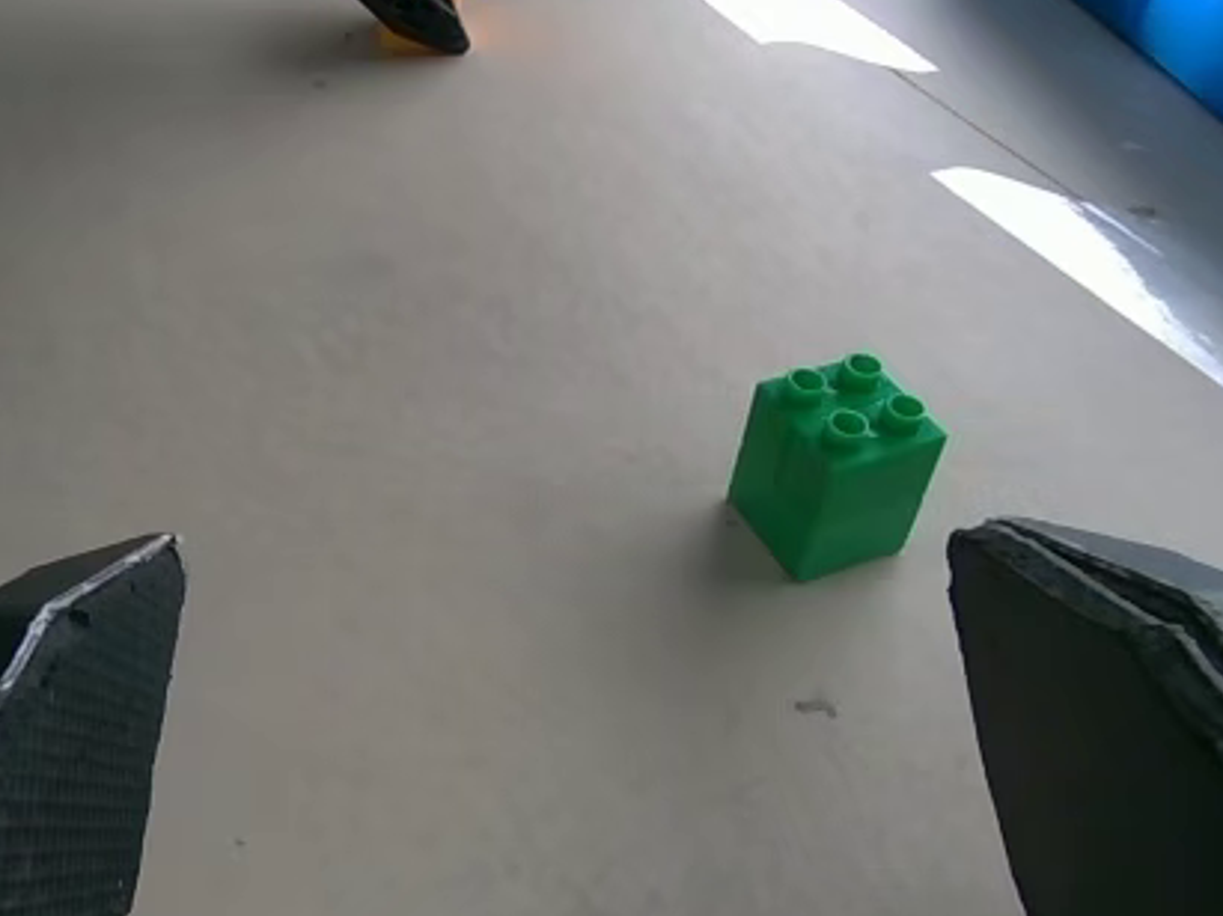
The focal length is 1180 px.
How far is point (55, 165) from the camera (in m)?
0.38
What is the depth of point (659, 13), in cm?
47.9
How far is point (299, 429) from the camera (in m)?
0.29
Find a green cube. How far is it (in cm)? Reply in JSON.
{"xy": [840, 450], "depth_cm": 24.4}
